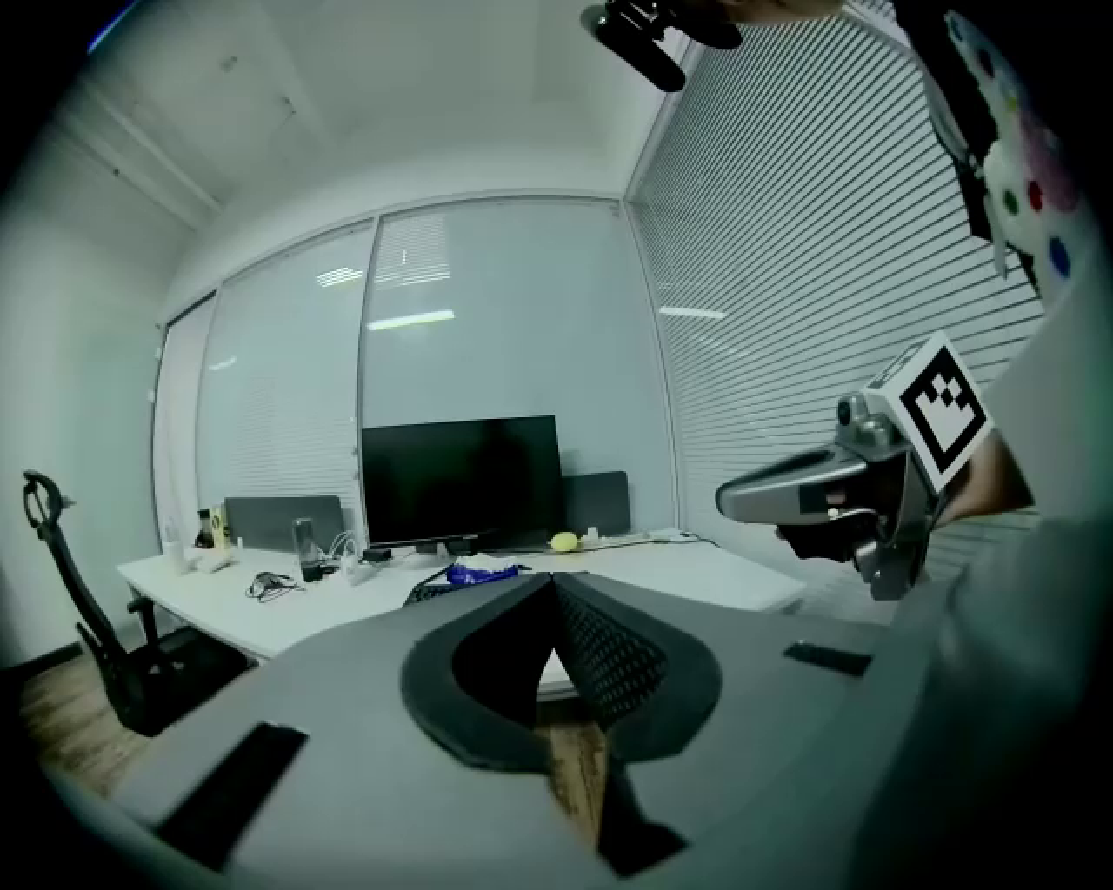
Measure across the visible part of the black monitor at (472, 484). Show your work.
Physical size ≈ 61.6 cm
Edges: (365, 492), (562, 479)
Apparent size = √((562 − 365)² + (492 − 479)²) = 197 px
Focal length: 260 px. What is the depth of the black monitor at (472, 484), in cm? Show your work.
Distance = focal length × physical size / apparent size = 260 × 61.6 / 197 = 81.3 cm
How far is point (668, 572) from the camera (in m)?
0.61
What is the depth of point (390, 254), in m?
0.99
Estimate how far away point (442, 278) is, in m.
1.00
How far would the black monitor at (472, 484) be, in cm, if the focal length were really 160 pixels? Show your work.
Distance = focal length × physical size / apparent size = 160 × 61.6 / 197 = 50.0 cm
